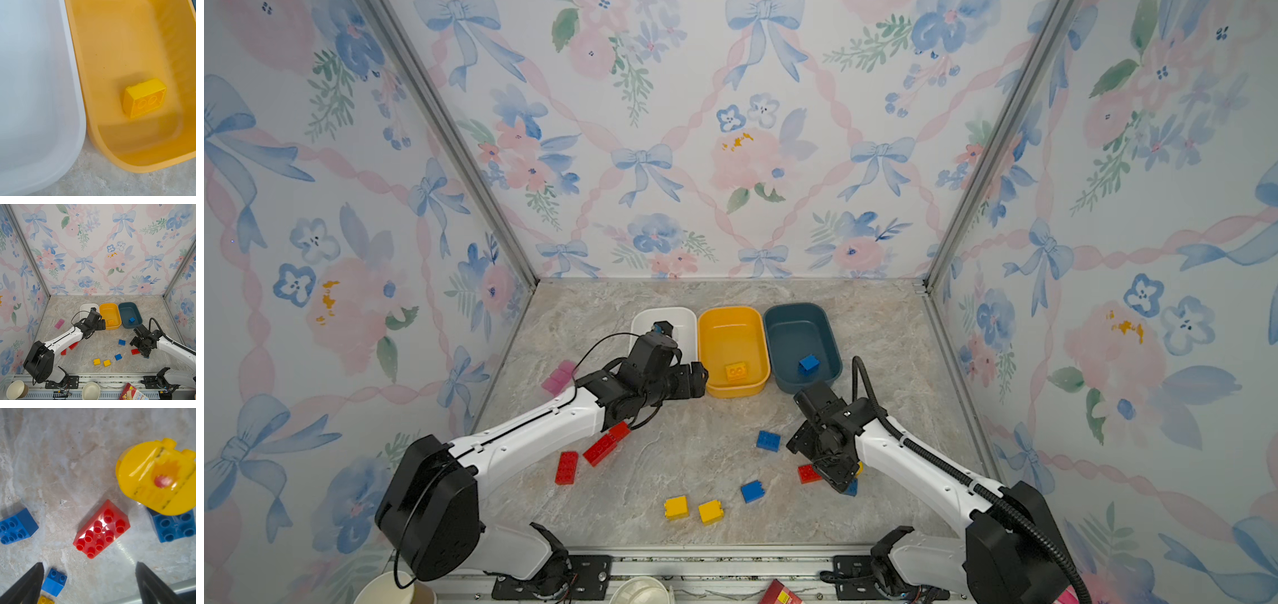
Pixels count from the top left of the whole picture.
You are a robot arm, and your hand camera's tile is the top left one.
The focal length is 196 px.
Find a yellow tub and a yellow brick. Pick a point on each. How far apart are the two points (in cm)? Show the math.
Yellow tub: pixel (134, 11), depth ≈ 29.9 cm
Yellow brick: pixel (145, 98), depth ≈ 23.3 cm
Gap in the image plane ≈ 12.5 cm
Depth gap = 29.9 - 23.3 = 6.6 cm
Total distance = √(gap in the image plane² + depth gap²) = √(12.5² + 6.6²) = 14.1 cm
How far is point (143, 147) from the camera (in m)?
0.25
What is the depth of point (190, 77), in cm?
26.3
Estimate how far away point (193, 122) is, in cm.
25.9
